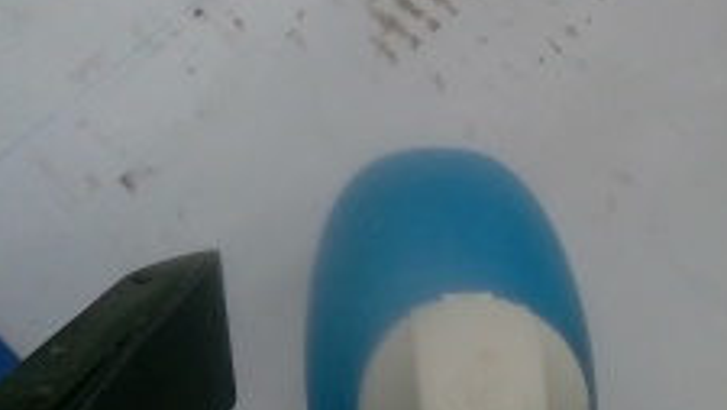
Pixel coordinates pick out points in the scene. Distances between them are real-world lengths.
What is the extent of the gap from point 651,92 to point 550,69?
1.79 inches

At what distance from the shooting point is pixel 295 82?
29.9cm

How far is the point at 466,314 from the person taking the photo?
98 mm

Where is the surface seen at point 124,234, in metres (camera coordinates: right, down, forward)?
(-0.093, 0.012, 0.290)

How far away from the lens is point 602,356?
28.0 centimetres

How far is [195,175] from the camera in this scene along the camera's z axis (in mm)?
294

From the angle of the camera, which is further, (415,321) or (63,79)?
(63,79)

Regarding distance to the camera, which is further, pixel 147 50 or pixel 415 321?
pixel 147 50

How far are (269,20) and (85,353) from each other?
0.25 meters

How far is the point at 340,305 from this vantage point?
117mm

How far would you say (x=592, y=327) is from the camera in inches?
11.08

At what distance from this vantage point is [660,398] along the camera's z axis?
0.28 metres

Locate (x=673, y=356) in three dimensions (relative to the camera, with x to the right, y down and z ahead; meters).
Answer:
(0.131, 0.064, 0.279)

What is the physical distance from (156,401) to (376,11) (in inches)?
9.75

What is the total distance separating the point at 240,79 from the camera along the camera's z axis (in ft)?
0.98

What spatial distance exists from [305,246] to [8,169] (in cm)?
12.0

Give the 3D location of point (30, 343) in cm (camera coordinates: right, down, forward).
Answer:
(-12.6, 5.4, 28.3)

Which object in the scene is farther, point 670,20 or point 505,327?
point 670,20

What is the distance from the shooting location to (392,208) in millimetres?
128

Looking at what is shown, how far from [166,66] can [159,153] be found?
0.04 metres
